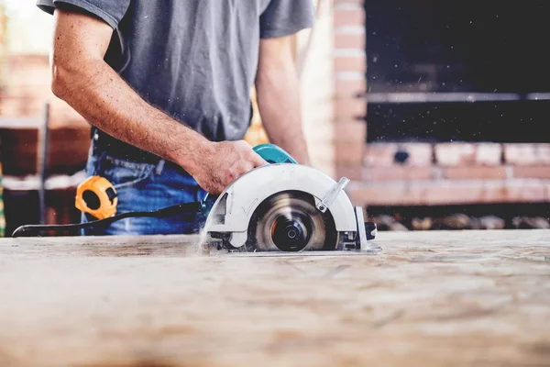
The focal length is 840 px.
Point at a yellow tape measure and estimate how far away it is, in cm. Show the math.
Position in the image: (96, 197)
Endpoints: (80, 184), (115, 212)
Size in the image = √((115 − 80)² + (212 − 184)²) = 45 px
Real size ≈ 9.1 cm
Distance = focal length × real size ÷ size in the image = 840 × 9.1 ÷ 45 = 169.9 cm
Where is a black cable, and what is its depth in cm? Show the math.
Position in the image: (115, 218)
Endpoints: (12, 235), (203, 205)
Size in the image = √((203 − 12)² + (235 − 205)²) = 193 px
Real size ≈ 36.2 cm
Distance = focal length × real size ÷ size in the image = 840 × 36.2 ÷ 193 = 157.6 cm
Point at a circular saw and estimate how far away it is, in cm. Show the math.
Position in the image: (288, 210)
Endpoints: (214, 203), (374, 225)
Size in the image = √((374 − 214)² + (225 − 203)²) = 162 px
Real size ≈ 27.6 cm
Distance = focal length × real size ÷ size in the image = 840 × 27.6 ÷ 162 = 143.1 cm
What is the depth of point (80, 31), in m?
1.69
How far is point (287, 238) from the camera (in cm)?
142.7
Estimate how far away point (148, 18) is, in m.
1.86
